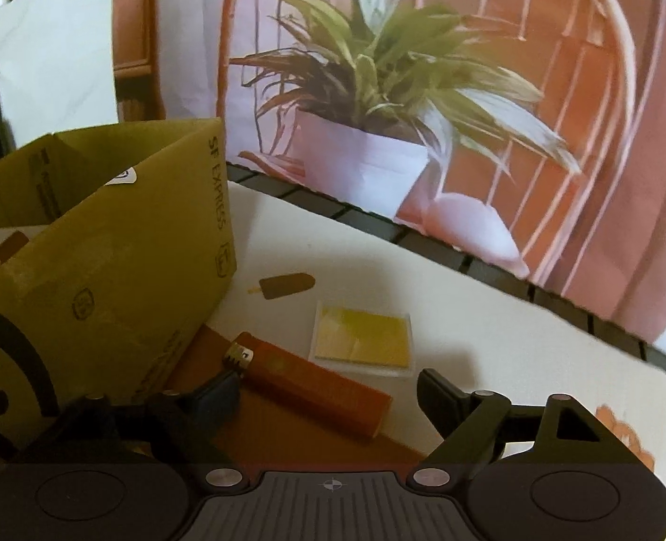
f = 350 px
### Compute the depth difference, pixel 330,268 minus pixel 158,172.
0.124 m

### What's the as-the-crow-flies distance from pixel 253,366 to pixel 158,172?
0.097 m

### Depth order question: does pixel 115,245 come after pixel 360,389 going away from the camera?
Nope

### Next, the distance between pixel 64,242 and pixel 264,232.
0.197 m

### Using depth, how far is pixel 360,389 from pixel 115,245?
0.120 m

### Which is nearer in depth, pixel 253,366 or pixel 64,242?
Pixel 64,242

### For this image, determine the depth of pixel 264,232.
0.274 m

